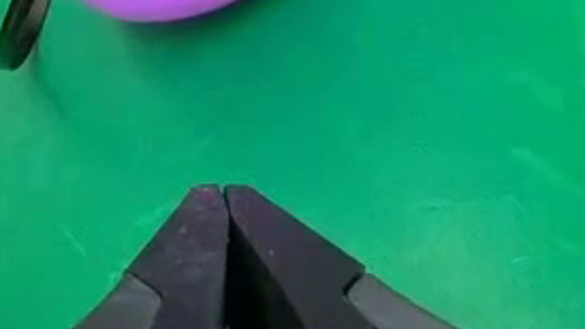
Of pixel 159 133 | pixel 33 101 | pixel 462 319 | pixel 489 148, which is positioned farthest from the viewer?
pixel 33 101

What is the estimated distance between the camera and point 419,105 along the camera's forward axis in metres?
0.224

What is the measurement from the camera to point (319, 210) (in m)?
0.220

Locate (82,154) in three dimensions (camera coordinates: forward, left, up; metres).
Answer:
(0.284, 0.089, 0.004)

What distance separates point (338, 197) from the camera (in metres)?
0.219

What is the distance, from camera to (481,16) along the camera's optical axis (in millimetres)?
232

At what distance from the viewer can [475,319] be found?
0.604ft

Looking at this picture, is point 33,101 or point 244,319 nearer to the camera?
point 244,319

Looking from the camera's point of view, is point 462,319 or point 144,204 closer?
point 462,319

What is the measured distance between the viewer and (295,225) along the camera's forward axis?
9.1 cm

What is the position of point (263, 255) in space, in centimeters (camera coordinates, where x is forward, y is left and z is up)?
(8.1, 0.4, -1.0)

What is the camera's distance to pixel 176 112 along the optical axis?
272 millimetres

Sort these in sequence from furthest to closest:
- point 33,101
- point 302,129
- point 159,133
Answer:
point 33,101, point 159,133, point 302,129

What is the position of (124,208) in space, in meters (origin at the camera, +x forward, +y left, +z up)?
(0.257, 0.063, -0.017)

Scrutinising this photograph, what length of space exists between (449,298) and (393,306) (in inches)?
4.85

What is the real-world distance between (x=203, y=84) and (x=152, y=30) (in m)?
0.054

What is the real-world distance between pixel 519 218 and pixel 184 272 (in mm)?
137

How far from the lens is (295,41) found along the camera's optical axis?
263 millimetres

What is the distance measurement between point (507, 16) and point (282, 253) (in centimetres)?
17.0

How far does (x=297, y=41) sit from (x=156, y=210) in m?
0.082

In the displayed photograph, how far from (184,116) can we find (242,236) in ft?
0.616

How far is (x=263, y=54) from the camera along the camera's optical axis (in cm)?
26.7

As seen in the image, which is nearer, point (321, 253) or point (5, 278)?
point (321, 253)
